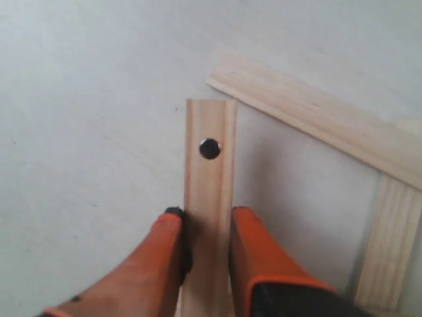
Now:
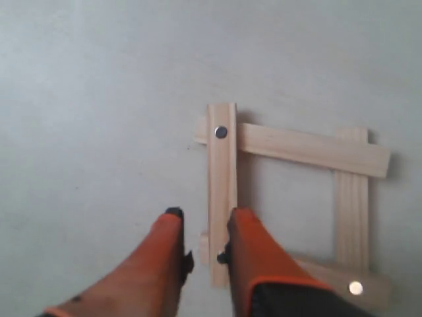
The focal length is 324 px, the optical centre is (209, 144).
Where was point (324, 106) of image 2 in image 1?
[385, 82]
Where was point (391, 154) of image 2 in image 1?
out of view
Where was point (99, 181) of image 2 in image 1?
[45, 137]
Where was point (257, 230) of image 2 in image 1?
on the gripper
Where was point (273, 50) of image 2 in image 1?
out of view
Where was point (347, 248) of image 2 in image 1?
[375, 282]
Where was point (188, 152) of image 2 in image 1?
[178, 117]
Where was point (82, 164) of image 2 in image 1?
[22, 109]
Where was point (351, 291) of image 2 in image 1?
out of view
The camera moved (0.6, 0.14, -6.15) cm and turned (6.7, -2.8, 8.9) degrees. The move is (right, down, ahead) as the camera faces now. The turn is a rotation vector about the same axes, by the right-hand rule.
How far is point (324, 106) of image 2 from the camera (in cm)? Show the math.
In image 1: (385, 82)
Lens distortion: small
Corrected for the turn = (385, 82) rotated by (-6.7, 2.8, -8.9) degrees = (393, 92)
Shift in x = 393 - 324 = 69 px
Pixels from centre = 393 - 209 = 184 px
Depth = (focal length · move right - pixels from centre · move ahead) / shift = (324 · 0.6 - 184 · (-6.15)) / 69 = (194.4 - (-1131.6)) / 69 = 1326 / 69 = 19.2 cm
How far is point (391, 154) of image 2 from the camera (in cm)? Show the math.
In image 1: out of view, so can't triangulate
Depth by eye ≈ 19.0 cm
